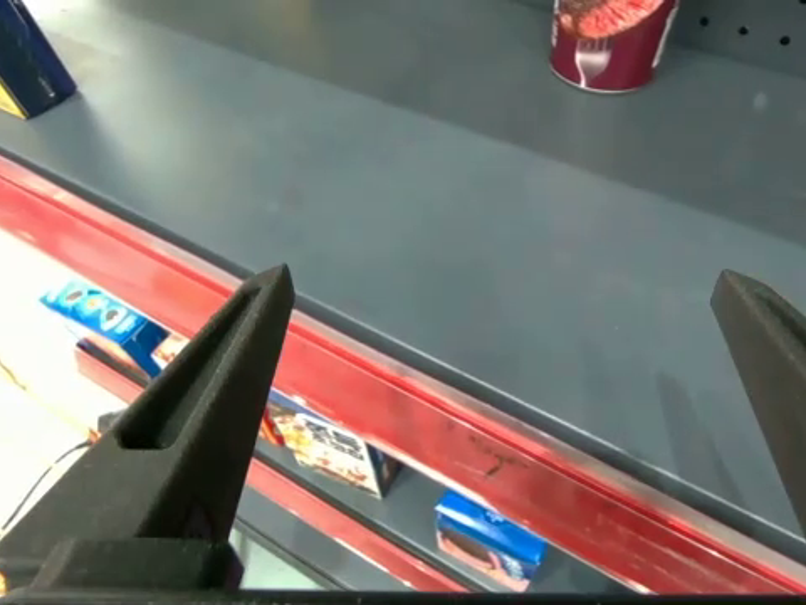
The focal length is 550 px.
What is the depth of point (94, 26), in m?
0.408
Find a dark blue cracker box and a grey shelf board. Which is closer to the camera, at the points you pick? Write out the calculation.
Dark blue cracker box: at (479, 536), depth ~ 47.9 cm
Grey shelf board: at (506, 217), depth ~ 29.9 cm
Compare the depths: 29.9 < 47.9
Closer: grey shelf board
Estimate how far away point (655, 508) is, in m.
0.193
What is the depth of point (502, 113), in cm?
35.7
